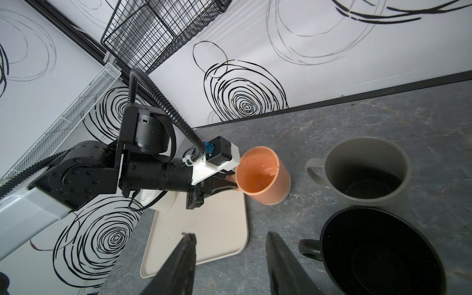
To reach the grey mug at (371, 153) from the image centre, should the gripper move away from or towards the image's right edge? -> towards
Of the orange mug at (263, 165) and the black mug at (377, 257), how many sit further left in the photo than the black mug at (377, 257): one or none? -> one
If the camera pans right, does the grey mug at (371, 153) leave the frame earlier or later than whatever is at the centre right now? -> later
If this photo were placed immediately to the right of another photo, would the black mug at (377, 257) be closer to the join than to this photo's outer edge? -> no
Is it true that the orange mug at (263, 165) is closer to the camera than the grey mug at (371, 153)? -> no
